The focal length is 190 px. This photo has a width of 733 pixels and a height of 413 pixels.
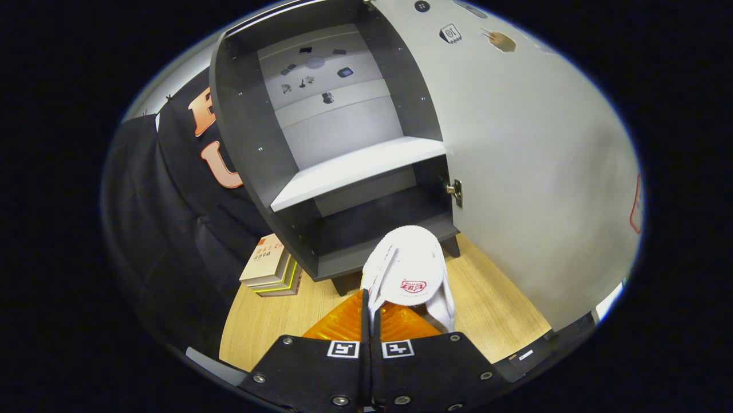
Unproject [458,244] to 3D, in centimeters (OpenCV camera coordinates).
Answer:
(23.0, 9.1, 45.3)

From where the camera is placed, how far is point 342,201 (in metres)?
0.598

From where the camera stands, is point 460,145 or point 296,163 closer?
point 460,145

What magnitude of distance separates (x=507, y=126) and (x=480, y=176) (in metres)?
0.114

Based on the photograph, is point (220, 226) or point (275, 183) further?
point (220, 226)

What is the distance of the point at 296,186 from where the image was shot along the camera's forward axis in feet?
1.146

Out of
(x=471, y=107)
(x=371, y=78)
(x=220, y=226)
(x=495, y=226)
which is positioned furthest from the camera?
(x=220, y=226)

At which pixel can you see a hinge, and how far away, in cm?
(454, 192), 34.2 cm

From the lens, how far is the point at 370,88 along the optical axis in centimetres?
43.2

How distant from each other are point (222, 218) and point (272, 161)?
0.682m

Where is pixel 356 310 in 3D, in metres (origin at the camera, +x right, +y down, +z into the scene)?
(-0.010, 0.073, 0.110)

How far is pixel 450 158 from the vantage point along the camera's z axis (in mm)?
309

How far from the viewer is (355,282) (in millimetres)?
448

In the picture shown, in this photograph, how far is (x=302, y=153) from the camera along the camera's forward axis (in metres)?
0.506

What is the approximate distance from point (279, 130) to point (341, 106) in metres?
0.193

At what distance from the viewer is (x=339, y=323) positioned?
91 mm

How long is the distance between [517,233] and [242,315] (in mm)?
753

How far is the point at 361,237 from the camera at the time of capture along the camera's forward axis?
1.514ft
